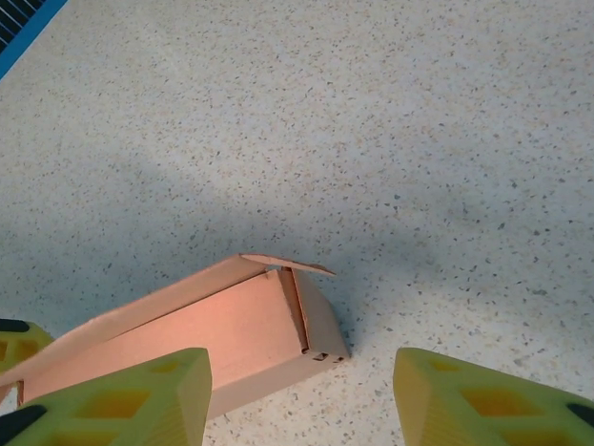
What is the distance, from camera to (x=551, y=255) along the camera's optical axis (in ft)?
0.753

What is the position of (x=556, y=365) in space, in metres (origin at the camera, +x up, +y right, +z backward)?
(-0.080, 0.145, -0.206)

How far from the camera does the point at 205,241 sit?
31.3 cm

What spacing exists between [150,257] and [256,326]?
19.7cm

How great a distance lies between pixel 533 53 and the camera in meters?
0.290

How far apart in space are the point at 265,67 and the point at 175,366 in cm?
35.2

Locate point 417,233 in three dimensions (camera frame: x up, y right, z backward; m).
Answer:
(-0.007, 0.084, -0.261)

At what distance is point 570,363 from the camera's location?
8.05 inches

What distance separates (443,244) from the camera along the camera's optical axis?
9.94 inches

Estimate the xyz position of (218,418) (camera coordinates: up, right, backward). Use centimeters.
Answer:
(-13.3, -5.3, -25.0)

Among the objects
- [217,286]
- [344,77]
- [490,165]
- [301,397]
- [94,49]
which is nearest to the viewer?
[217,286]

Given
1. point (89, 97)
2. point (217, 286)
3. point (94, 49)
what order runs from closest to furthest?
point (217, 286), point (89, 97), point (94, 49)

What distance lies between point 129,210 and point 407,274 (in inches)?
10.26

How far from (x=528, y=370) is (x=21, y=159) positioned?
0.543 metres

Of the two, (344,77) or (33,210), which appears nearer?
(344,77)

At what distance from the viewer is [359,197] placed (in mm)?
286

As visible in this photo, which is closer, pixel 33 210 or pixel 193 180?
pixel 193 180

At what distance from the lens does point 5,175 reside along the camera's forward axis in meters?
0.441

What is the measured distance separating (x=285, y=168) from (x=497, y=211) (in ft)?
0.538

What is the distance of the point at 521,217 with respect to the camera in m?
0.244

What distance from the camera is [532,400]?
0.209 feet

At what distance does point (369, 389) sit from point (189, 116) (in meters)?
0.304

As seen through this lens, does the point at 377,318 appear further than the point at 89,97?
No
